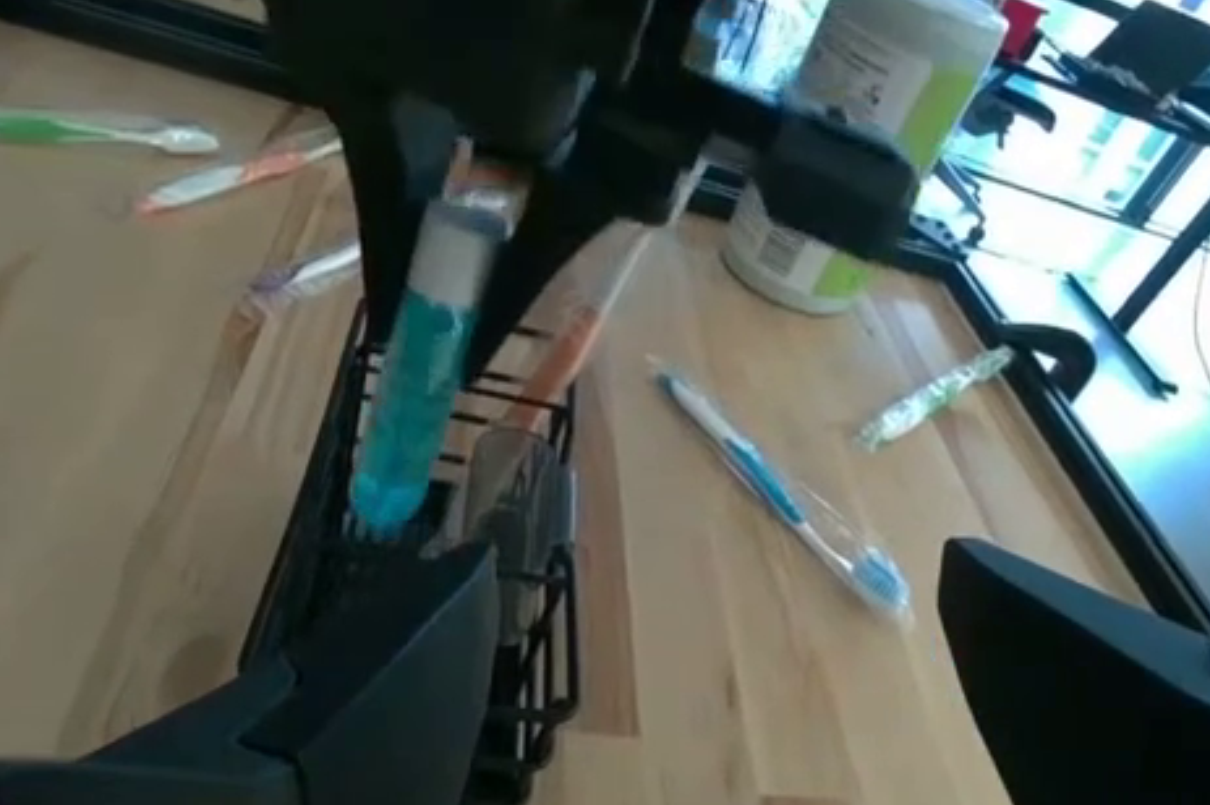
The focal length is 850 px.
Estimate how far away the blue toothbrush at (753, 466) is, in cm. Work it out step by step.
Actual size ~ 18.2 cm
Edges: (657, 378), (911, 612)
Apparent size = sqrt((911 - 657)**2 + (612 - 378)**2) = 345 px
Depth = focal length * actual size / apparent size = 850 * 18.2 / 345 = 44.8 cm
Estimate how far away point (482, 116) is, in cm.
12.9
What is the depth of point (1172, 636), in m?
0.08
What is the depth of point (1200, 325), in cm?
365.1
